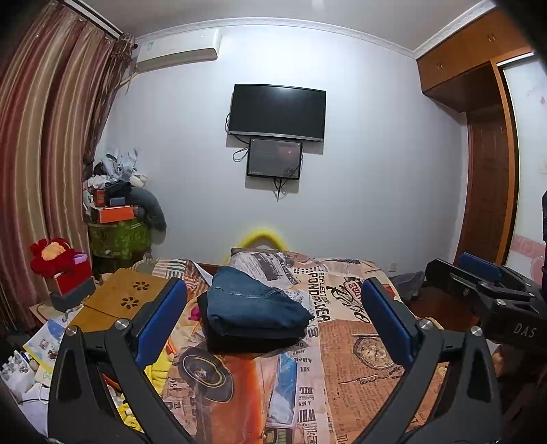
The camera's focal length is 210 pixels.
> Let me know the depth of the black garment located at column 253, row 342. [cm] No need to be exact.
~43 cm.
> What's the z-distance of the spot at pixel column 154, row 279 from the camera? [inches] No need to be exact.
~32 in.
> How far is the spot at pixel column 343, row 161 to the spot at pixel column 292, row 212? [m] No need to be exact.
~0.58 m.
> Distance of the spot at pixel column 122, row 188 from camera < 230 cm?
Yes.
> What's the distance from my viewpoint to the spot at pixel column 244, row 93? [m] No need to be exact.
~1.37 m.
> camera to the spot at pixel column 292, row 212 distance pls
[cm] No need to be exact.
~162 cm.
